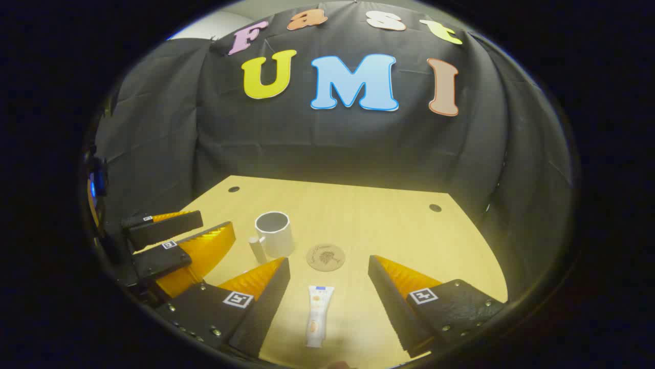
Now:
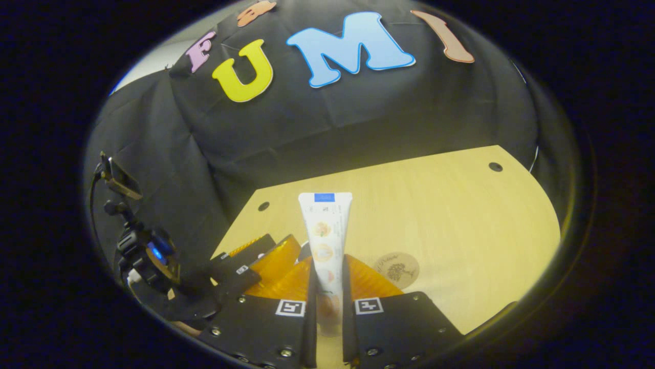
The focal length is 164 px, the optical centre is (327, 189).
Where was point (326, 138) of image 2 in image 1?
[304, 151]
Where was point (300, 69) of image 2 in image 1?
[309, 89]
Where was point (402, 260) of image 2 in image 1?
[333, 250]
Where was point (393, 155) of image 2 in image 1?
[352, 178]
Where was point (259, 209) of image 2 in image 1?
[229, 190]
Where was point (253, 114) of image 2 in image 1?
[255, 111]
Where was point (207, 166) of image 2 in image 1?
[195, 140]
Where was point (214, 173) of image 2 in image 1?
[198, 150]
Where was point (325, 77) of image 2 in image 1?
[324, 102]
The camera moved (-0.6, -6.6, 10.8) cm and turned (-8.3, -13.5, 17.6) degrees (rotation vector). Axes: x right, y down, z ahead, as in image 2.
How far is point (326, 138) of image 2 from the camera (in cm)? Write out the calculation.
In image 1: (304, 151)
Lens distortion: too large to triangulate
Depth ≈ 57.3 cm
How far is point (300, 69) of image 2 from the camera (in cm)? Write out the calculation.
In image 1: (309, 89)
Lens distortion: too large to triangulate
Depth ≈ 41.0 cm
